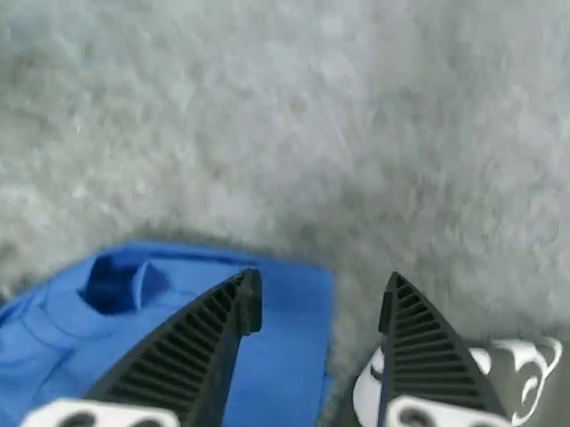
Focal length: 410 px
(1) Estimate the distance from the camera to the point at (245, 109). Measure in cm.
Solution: 15.4 centimetres.
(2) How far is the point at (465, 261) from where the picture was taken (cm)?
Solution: 17.7 centimetres.
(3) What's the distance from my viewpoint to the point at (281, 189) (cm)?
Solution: 15.9 centimetres.
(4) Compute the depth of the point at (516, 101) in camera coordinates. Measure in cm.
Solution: 17.7 centimetres.
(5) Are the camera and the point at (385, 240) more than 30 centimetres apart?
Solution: No.
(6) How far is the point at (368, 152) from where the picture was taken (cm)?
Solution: 16.4 centimetres.
